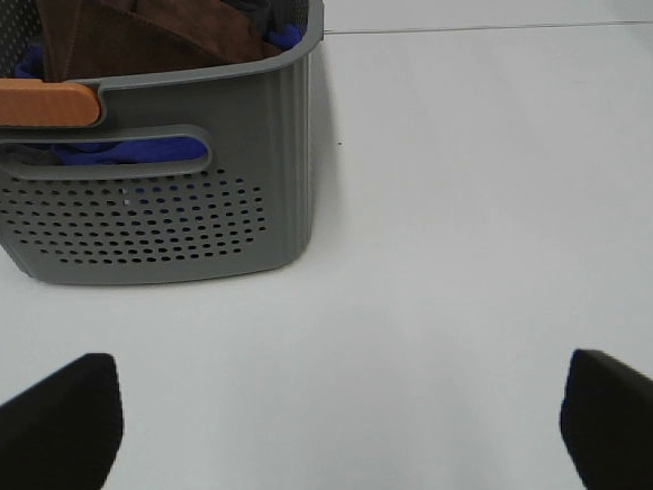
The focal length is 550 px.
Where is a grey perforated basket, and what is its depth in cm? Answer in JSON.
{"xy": [155, 215], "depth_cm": 36.9}
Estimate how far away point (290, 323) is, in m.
0.419
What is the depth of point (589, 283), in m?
0.445
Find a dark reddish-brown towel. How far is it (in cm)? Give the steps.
Position in the image: (155, 34)
Opposite edges: (44, 41), (253, 22)
Size in the image = sqrt((253 - 44)**2 + (41 - 22)**2) = 210 px
True size ~ 18.0 cm
Distance from the camera = focal length * true size / size in the image = 550 * 18.0 / 210 = 47.1 cm
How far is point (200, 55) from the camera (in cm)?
43.7
